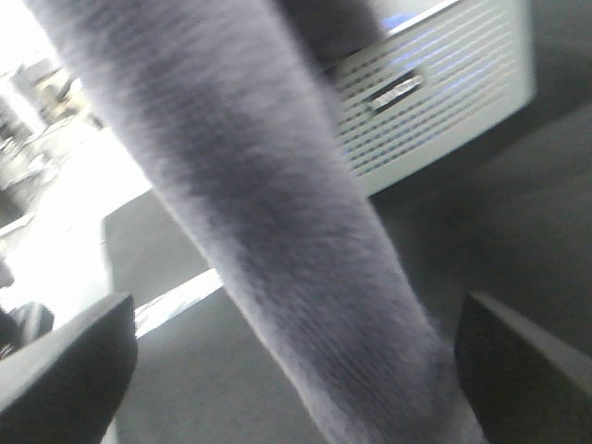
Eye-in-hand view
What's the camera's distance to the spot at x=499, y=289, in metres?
It's about 0.33 m away.

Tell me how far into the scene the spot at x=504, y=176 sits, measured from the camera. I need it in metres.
I'd say 0.42 m.

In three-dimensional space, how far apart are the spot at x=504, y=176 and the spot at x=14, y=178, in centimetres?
~363 cm

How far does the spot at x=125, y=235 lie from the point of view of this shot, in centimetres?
About 62 cm.

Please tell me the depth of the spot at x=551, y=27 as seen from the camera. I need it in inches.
Depth: 23 in.

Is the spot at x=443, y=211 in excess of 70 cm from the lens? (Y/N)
N.

